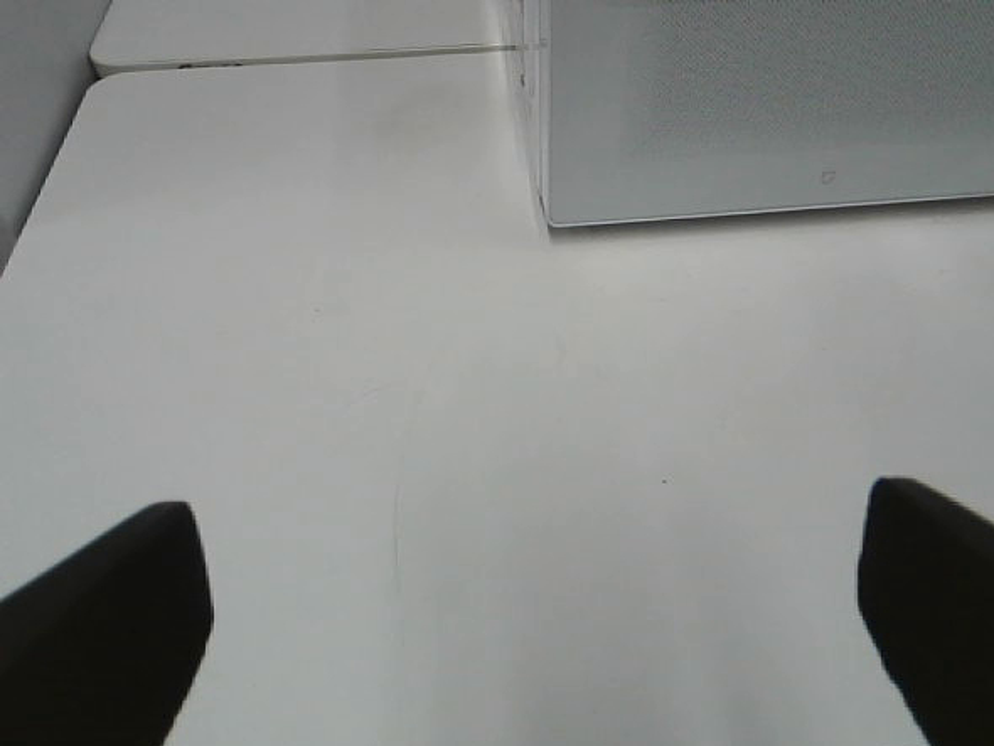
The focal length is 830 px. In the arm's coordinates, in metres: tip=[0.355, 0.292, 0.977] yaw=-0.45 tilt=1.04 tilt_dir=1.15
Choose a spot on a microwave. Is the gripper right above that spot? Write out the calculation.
Microwave: pixel (668, 108)
Going straight down, the gripper lands: below the image
Error right in the image ≈ 0.071 m
Error up in the image ≈ 0.353 m
Image right, in the arm's axes = (cos(yaw), sin(yaw)) = (cos(-0.45), sin(-0.45)) = (0.900, -0.435)
Image up, in the arm's axes = (-sin(yaw), cos(yaw)) = (0.435, 0.900)
Move = error right × image right + error up × image up = 0.071 × (0.900, -0.435) + 0.353 × (0.435, 0.900) = (0.217, 0.287) m
Target = tip + move = (0.355, 0.292) + (0.217, 0.287) = (0.572, 0.579) m
Distance to move = √(0.217² + 0.287²) = 0.360 m
Lined up (within 0.02 m)? 0.360 ≥ 0.02, so no
